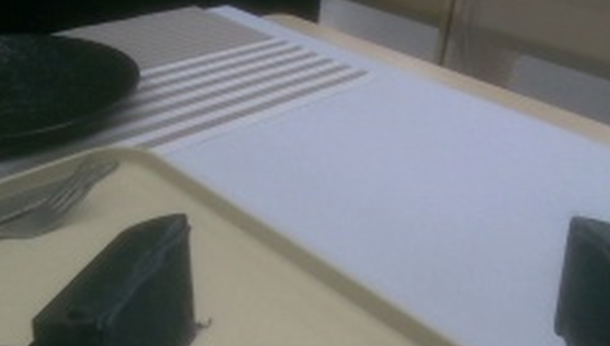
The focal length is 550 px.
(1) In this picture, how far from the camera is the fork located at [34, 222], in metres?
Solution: The depth is 0.32 metres.
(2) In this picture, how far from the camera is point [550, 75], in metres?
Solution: The depth is 1.54 metres.
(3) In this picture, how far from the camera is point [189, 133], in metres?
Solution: The depth is 0.43 metres.
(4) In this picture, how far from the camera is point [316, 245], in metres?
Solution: The depth is 0.32 metres.
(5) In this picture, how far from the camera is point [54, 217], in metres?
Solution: The depth is 0.32 metres.
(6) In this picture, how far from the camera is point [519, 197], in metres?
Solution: The depth is 0.38 metres.
